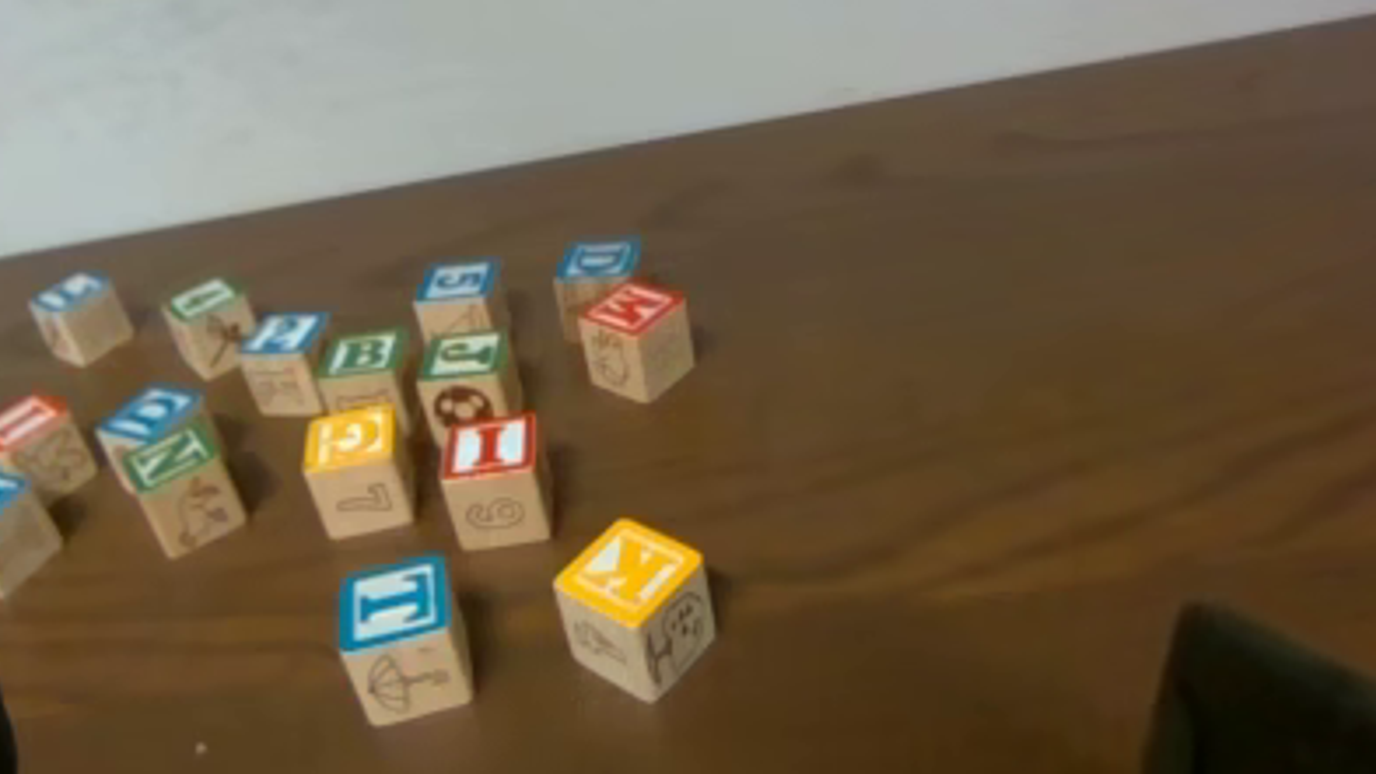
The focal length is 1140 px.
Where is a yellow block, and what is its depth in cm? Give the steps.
Location: (638, 565)
Endpoints: (593, 604), (666, 537)
Span in the image = sqrt((666 - 593)^2 + (604 - 537)^2) = 99 px
Actual span: about 2.7 cm
Depth = focal length * actual span / span in the image = 1140 * 2.7 / 99 = 31.1 cm
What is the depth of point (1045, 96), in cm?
56.8
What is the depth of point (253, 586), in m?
0.372
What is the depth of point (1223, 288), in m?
0.403
